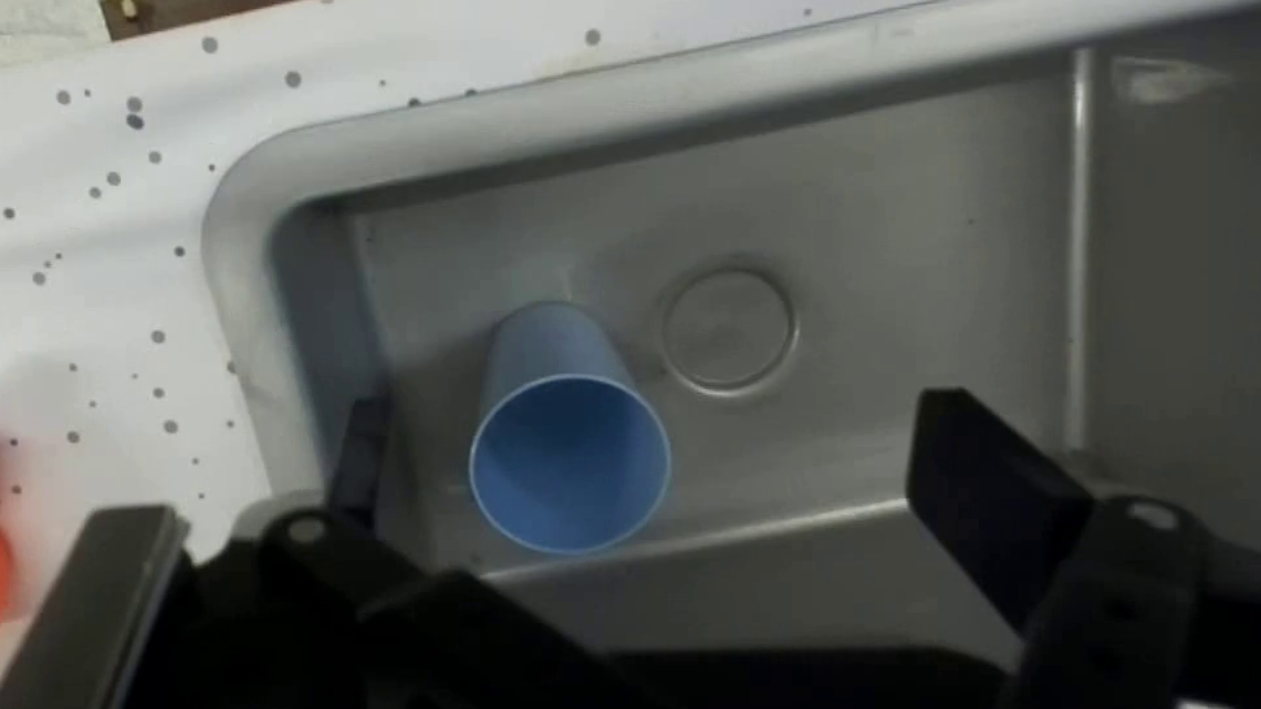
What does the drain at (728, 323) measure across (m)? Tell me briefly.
The width across the drain at (728, 323) works out to 0.037 m.

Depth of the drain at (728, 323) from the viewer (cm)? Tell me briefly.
In camera coordinates, the drain at (728, 323) has a depth of 27.5 cm.

